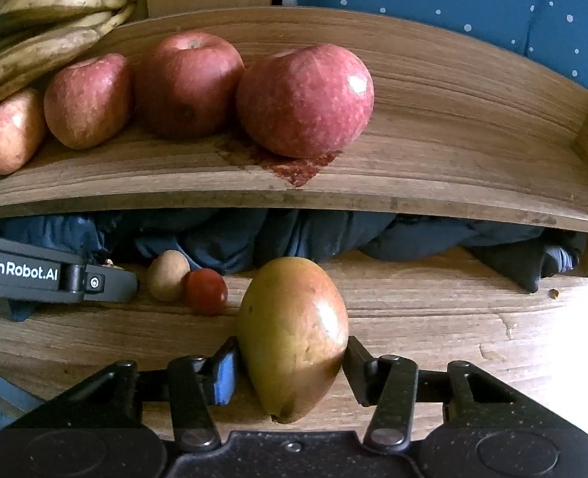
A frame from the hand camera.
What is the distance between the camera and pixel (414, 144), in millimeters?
184
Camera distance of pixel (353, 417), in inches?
5.6
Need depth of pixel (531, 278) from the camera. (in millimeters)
188
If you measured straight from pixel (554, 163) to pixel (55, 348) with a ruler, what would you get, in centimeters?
38.7
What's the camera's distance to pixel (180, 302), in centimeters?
18.1
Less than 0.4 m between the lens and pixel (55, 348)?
yes
